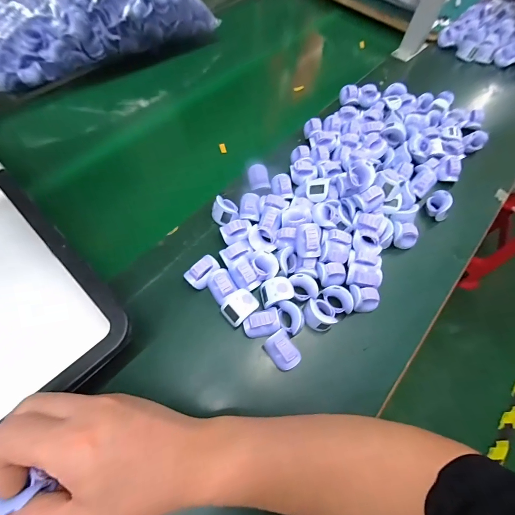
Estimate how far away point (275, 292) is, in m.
0.327
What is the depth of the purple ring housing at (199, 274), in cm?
34.5
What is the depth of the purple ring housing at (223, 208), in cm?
38.7
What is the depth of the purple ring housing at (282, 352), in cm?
30.8
